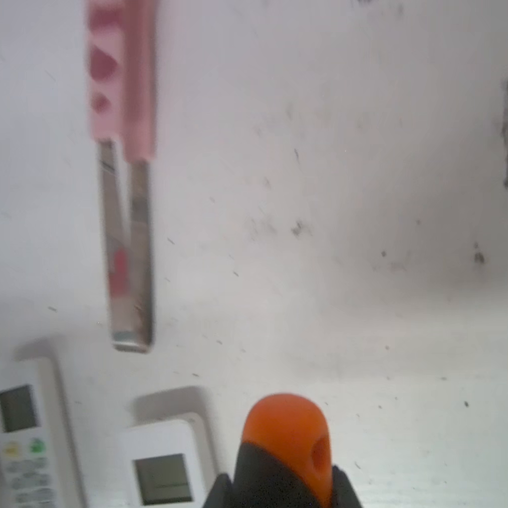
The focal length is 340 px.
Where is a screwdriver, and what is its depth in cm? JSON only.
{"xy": [285, 433], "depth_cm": 7.7}
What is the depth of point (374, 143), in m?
0.17
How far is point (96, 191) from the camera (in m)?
0.22
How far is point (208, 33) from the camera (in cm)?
19.2
